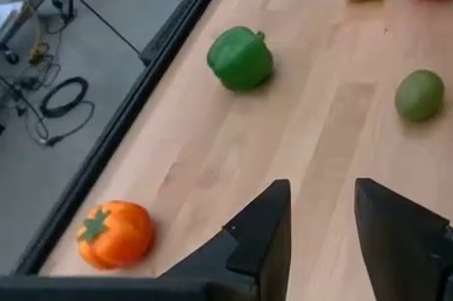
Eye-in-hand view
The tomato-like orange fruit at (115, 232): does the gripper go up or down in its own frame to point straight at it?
Down
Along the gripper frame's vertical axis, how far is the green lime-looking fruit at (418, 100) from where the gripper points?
Down 0.049 m
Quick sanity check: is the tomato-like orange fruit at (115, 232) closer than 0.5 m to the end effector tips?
Yes
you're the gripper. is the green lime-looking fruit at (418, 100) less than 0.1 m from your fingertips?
No
